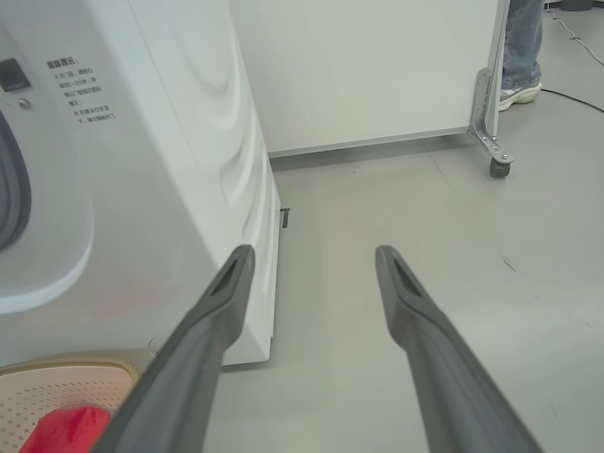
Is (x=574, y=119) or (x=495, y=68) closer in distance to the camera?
(x=495, y=68)

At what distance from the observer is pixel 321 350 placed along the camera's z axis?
50.7 cm

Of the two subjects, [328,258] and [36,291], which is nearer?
[36,291]

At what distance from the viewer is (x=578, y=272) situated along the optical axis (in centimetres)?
55.0

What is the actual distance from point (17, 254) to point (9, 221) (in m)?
0.053

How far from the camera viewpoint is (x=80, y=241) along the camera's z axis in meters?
0.321

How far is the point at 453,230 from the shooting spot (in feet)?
2.252

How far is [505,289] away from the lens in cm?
54.7

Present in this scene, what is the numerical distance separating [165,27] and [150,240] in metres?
0.193

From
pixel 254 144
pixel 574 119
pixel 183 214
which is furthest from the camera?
pixel 574 119

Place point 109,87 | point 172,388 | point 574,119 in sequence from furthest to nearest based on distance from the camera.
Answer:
1. point 574,119
2. point 109,87
3. point 172,388

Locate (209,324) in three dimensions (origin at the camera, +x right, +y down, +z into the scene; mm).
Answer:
(-23, 24, 75)

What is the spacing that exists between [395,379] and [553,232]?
47.8 centimetres

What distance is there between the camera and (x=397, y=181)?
864mm

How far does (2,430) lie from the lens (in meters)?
0.392

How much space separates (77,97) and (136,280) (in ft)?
0.633

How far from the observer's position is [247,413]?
44.1cm

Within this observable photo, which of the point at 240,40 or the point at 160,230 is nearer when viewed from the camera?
the point at 160,230

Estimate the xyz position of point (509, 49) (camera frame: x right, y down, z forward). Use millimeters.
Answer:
(672, -574, 1017)

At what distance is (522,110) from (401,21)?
0.672 meters

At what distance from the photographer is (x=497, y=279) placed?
0.567 metres

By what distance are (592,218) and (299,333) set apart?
2.209 ft

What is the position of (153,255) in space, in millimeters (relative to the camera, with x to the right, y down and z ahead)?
(-154, 30, 319)
